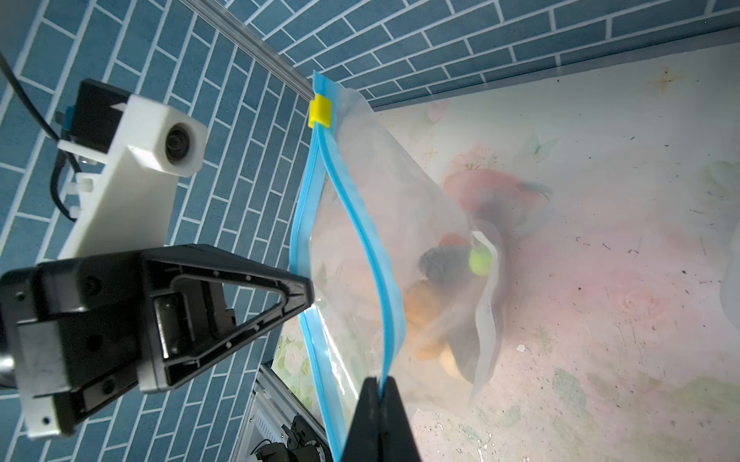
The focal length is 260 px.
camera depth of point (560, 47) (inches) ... 16
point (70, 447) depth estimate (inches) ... 19
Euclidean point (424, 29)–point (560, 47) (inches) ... 9
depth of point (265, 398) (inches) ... 28
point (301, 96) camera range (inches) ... 28
